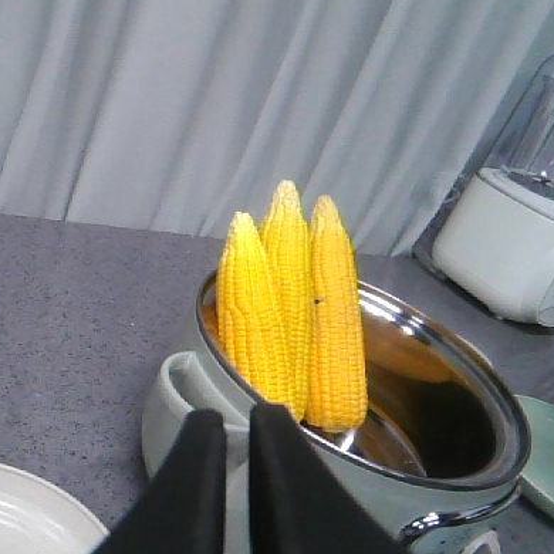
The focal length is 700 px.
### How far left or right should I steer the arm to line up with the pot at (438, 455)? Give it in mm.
157 to the right

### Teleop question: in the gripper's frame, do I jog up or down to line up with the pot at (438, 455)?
down

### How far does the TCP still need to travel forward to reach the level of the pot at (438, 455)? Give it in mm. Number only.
332

